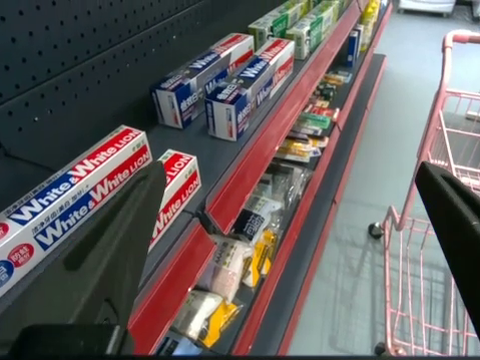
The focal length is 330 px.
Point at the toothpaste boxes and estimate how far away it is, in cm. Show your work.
Location: (79, 205)
Endpoints: (32, 190), (68, 234)
Size in the image = √((68 − 32)² + (234 − 190)²) = 57 px
True size ≈ 5.3 cm
Distance = focal length × true size ÷ size in the image = 330 × 5.3 ÷ 57 = 30.7 cm
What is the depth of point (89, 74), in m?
0.522
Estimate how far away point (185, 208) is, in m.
0.353
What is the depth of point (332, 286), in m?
1.292
